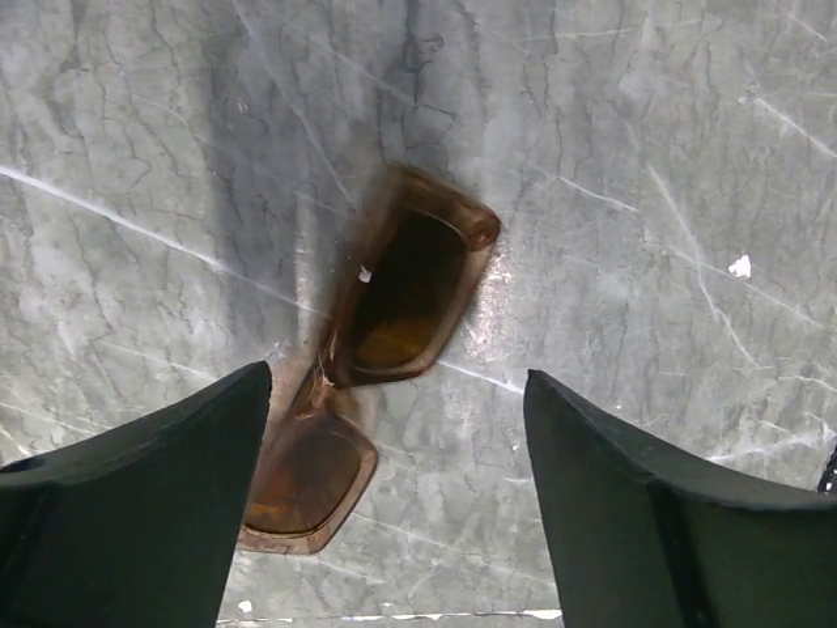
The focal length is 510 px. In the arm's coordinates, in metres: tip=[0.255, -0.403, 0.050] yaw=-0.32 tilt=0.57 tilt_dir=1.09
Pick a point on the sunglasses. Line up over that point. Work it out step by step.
Sunglasses: pixel (394, 315)
Where the gripper would land: (391, 335)
Error right in the picture ≈ 0.002 m
Error up in the picture ≈ 0.008 m
Picture right, in the arm's axes = (cos(yaw), sin(yaw)) = (cos(-0.32), sin(-0.32)) = (0.949, -0.315)
Picture up, in the arm's axes = (-sin(yaw), cos(yaw)) = (0.315, 0.949)
Move = error right × picture right + error up × picture up = 0.002 × (0.949, -0.315) + 0.008 × (0.315, 0.949) = (0.004, 0.007) m
Goal = tip + move = (0.255, -0.403) + (0.004, 0.007) = (0.259, -0.396) m
Length of the move = √(0.004² + 0.007²) = 0.008 m
Lined up before the move (within 0.02 m)? 0.008 < 0.02, so yes
